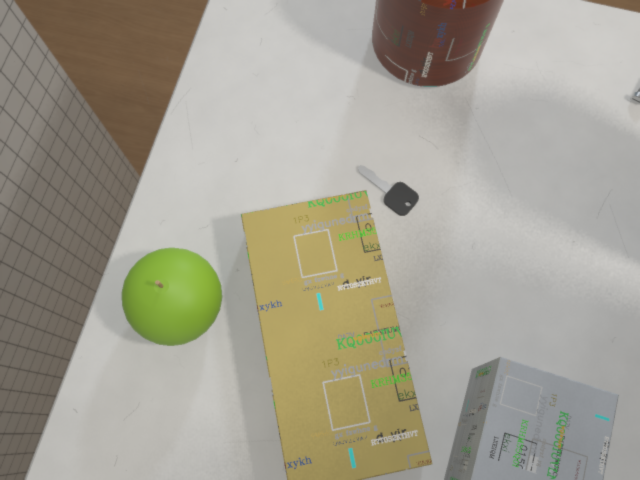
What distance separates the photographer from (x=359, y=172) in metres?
0.457

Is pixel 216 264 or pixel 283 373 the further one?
pixel 216 264

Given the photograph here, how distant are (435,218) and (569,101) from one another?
0.471 feet

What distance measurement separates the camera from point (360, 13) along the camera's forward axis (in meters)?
0.500

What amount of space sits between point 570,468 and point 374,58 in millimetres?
321

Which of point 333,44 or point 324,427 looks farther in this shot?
point 333,44

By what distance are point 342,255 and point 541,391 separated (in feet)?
0.471

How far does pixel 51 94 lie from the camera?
35.11 inches

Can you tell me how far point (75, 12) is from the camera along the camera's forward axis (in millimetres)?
1553

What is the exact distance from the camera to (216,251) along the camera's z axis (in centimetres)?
44.2

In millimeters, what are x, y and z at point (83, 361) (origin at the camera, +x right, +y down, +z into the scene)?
(-160, 82, 419)

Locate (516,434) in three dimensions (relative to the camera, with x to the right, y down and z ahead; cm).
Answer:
(10.6, 10.5, 33.6)

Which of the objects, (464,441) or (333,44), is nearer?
(464,441)

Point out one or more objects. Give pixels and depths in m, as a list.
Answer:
- box (333, 341): 0.386 m

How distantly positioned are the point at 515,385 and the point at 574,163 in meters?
0.198

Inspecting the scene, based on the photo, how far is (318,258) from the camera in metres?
0.402

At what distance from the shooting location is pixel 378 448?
1.206 ft

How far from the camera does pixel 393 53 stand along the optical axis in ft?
1.485
